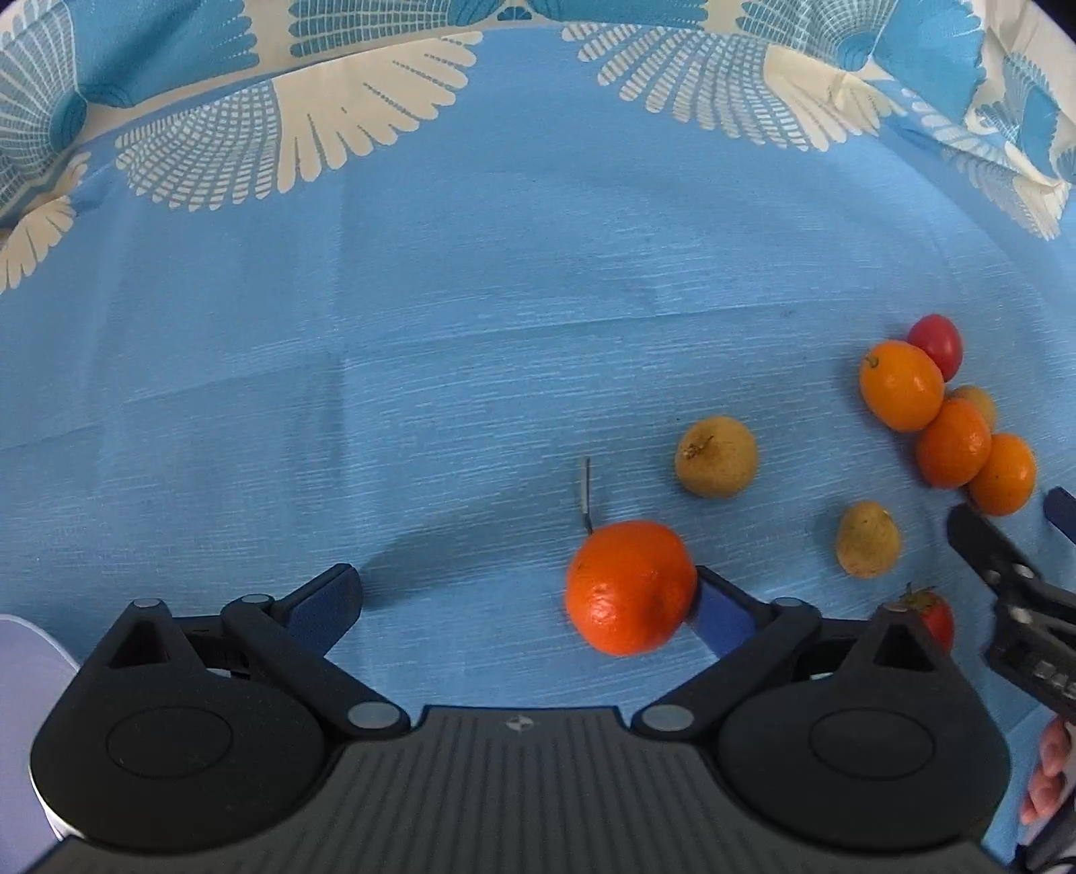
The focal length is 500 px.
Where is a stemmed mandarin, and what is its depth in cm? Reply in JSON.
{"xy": [629, 585], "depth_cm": 12.3}
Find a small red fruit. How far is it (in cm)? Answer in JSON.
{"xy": [935, 616], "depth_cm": 12.3}
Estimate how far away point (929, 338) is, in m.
0.16
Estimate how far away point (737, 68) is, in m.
0.23
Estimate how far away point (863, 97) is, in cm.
23.0
